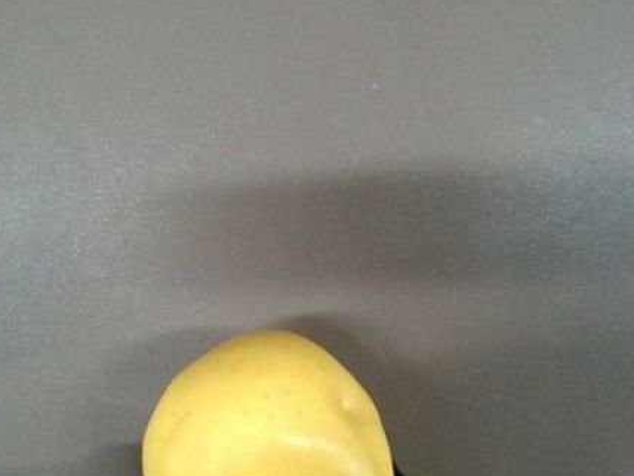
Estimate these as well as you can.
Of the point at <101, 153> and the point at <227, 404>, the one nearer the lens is the point at <227, 404>.
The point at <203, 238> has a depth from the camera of 5.9 inches.
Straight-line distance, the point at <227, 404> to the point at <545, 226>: 3.8 inches.
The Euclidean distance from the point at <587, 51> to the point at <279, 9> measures 3.2 inches.
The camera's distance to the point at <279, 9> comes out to 6.0 inches.
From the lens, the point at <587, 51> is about 6.1 inches away.
